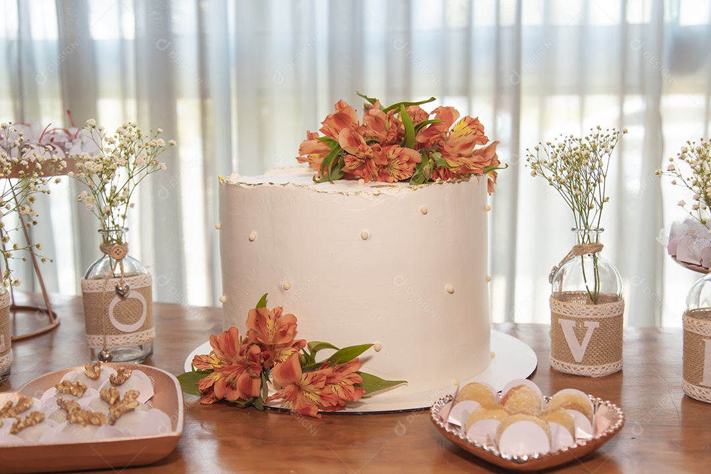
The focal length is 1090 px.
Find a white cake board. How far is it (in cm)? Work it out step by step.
Location: (395, 401)
Edges: (187, 370), (534, 367)
Size in pixels = √((534 - 187)² + (370 - 367)²) = 347 px
Physical size ≈ 30.3 cm
Distance from the camera = focal length · physical size / size in pixels = 1090 · 30.3 / 347 = 95.2 cm
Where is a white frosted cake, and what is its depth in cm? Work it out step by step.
Location: (366, 268)
Edges: (221, 214), (488, 315)
Size in pixels = √((488 - 221)² + (315 - 214)²) = 285 px
Physical size ≈ 23.5 cm
Distance from the camera = focal length · physical size / size in pixels = 1090 · 23.5 / 285 = 89.9 cm
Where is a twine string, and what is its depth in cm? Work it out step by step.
Location: (122, 284)
Edges: (103, 349), (117, 244)
Size in pixels = √((117 - 103)² + (349 - 244)²) = 106 px
Physical size ≈ 9.7 cm
Distance from the camera = focal length · physical size / size in pixels = 1090 · 9.7 / 106 = 99.7 cm
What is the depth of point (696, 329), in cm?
88.2
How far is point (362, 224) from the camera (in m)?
0.887
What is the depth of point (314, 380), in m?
0.861
